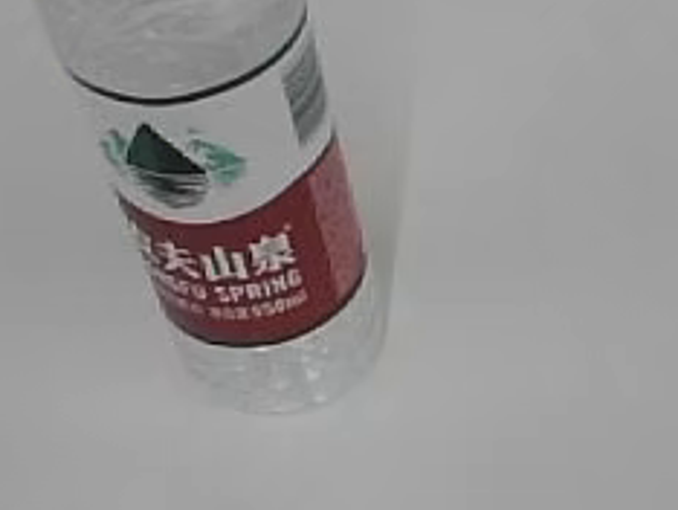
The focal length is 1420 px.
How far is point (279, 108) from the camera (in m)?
0.344
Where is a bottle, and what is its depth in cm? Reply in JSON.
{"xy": [201, 114], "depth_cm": 33.5}
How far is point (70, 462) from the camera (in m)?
0.422
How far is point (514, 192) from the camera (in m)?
0.480
